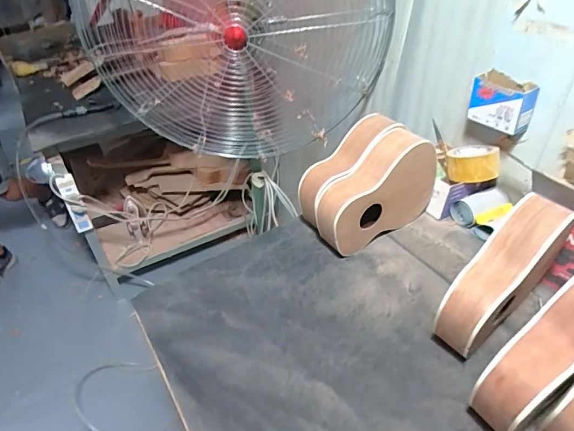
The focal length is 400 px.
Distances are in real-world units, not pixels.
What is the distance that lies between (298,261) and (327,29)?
57.6 centimetres

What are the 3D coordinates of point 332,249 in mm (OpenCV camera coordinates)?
(95, 71, 840)

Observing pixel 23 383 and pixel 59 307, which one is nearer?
pixel 23 383

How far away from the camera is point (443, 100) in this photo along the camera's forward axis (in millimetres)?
963

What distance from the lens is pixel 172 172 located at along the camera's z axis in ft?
6.278

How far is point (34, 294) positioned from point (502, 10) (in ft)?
6.545

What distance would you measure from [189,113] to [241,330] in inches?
27.43

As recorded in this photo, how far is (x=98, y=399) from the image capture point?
143.1 cm

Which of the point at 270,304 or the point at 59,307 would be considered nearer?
the point at 270,304

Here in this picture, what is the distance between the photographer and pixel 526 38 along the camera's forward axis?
2.481ft

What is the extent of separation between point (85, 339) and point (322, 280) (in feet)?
4.257

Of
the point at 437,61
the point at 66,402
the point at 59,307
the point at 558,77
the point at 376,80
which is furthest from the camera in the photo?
the point at 59,307

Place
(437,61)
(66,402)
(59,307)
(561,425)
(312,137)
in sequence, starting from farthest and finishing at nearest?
(59,307) → (66,402) → (312,137) → (437,61) → (561,425)

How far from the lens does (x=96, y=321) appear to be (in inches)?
66.67

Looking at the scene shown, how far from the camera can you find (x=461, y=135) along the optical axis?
0.944 metres

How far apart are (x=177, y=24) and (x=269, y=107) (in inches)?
25.00

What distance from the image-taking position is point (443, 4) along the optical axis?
34.81 inches

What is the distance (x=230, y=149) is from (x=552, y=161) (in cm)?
83.6

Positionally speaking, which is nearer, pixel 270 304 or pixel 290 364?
pixel 290 364

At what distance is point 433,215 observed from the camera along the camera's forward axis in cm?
90.1

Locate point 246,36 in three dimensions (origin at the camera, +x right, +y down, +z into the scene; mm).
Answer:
(-96, -428, 967)

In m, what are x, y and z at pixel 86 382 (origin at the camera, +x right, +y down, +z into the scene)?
(-0.739, 0.615, 1.493)

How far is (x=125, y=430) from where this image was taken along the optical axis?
1329 mm
